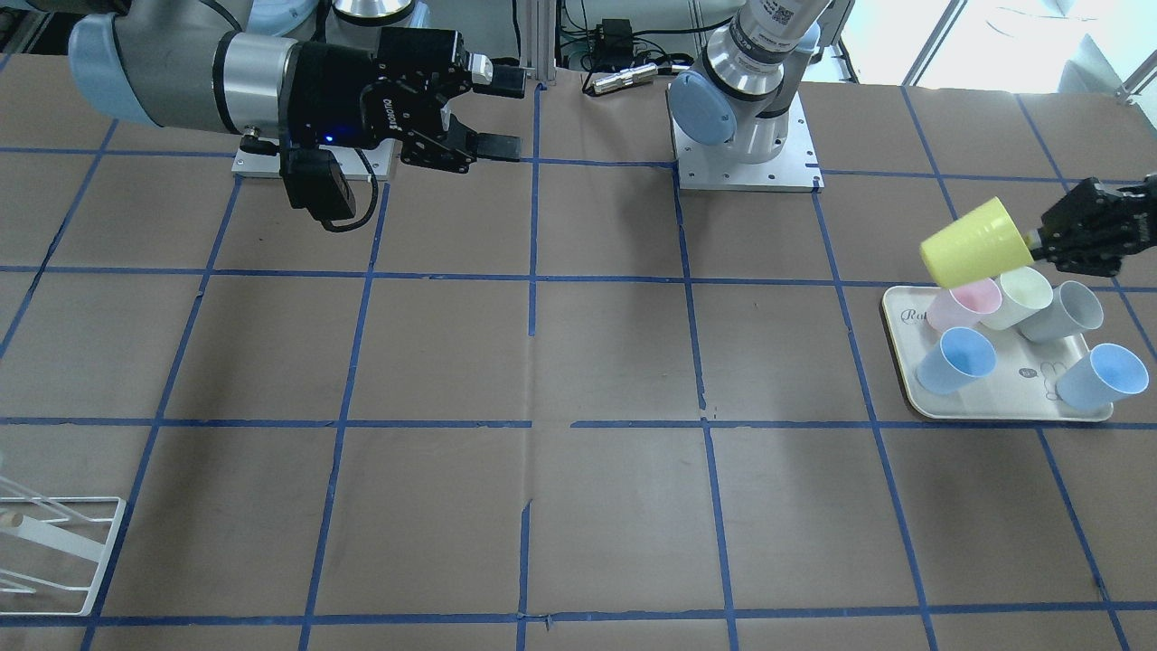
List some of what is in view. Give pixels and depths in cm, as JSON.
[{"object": "white wire cup rack", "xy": [99, 551], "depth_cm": 73.9}]
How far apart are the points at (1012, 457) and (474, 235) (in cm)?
83.9
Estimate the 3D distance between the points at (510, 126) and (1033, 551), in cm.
100.8
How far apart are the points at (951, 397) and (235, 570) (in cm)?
96.8
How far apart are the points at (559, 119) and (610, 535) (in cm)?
73.8
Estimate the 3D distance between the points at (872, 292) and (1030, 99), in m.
0.617
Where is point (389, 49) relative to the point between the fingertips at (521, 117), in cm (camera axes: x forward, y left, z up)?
-7.6, 8.3, 2.2
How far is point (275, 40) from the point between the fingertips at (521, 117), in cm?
18.7
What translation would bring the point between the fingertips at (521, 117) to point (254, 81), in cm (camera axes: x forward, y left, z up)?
-5.3, 18.7, 0.8
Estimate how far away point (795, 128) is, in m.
1.142
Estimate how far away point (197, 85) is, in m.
0.452
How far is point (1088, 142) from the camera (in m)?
1.178
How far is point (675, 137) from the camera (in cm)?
111.2
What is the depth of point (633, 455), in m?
0.837
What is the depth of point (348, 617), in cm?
72.2
